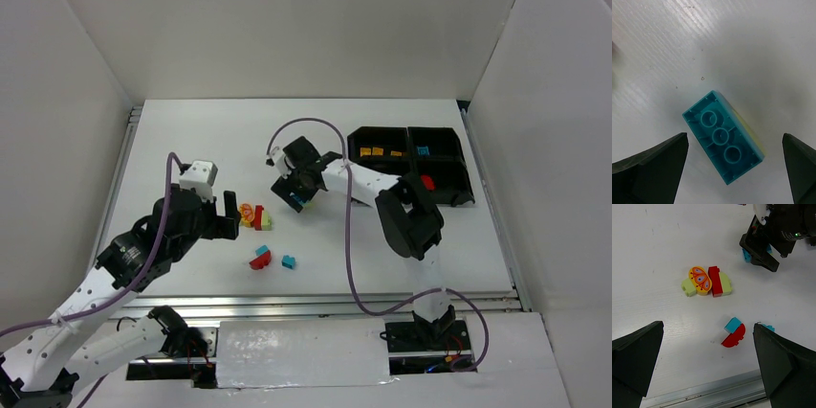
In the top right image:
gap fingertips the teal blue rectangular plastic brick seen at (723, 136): 1.2 cm
